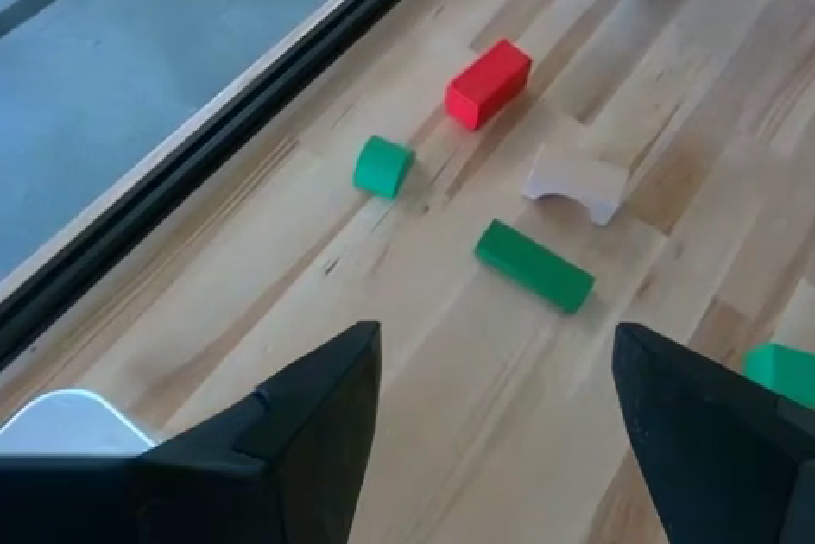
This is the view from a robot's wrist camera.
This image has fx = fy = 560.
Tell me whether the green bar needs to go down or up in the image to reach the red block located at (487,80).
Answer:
up
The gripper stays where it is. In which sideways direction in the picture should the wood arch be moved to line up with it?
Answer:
left
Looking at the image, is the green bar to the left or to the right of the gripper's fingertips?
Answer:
right
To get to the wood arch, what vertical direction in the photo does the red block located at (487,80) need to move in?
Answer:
down
